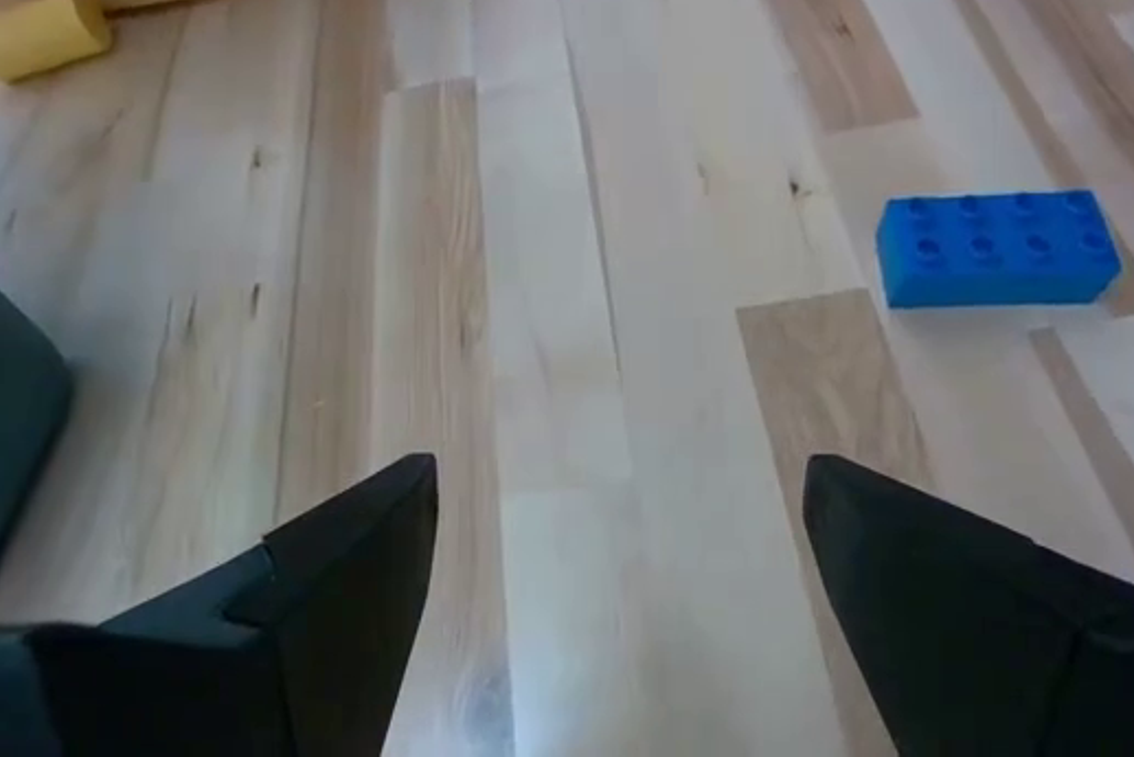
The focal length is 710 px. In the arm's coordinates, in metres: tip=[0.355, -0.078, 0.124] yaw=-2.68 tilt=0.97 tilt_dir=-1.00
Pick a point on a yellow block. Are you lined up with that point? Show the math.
Yellow block: pixel (42, 34)
Spot straight below the gripper: (658, 660)
Error right in the image ≈ -0.280 m
Error up in the image ≈ 0.293 m
Image right, in the arm's axes = (cos(yaw), sin(yaw)) = (cos(-2.68), sin(-2.68)) = (-0.895, -0.445)
Image up, in the arm's axes = (-sin(yaw), cos(yaw)) = (0.445, -0.895)
Move = error right * image right + error up * image up = -0.280 * (-0.895, -0.445) + 0.293 * (0.445, -0.895) = (0.381, -0.138) m
New position = tip + move = (0.355, -0.078) + (0.381, -0.138) = (0.736, -0.216) m
Length of the move = sqrt(0.381^2 + (-0.138)^2) = 0.405 m
Lined up (within 0.02 m)? 0.405 >= 0.02, so no
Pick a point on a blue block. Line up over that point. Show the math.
Blue block: pixel (979, 249)
Spot straight below the gripper: (658, 660)
Error right in the image ≈ 0.112 m
Error up in the image ≈ 0.114 m
Image right, in the arm's axes = (cos(yaw), sin(yaw)) = (cos(-2.68), sin(-2.68)) = (-0.895, -0.445)
Image up, in the arm's axes = (-sin(yaw), cos(yaw)) = (0.445, -0.895)
Move = error right * image right + error up * image up = 0.112 * (-0.895, -0.445) + 0.114 * (0.445, -0.895) = (-0.050, -0.152) m
New position = tip + move = (0.355, -0.078) + (-0.050, -0.152) = (0.305, -0.230) m
Length of the move = sqrt((-0.050)^2 + (-0.152)^2) = 0.160 m
Lined up before moving (within 0.02 m)? 0.160 >= 0.02, so no
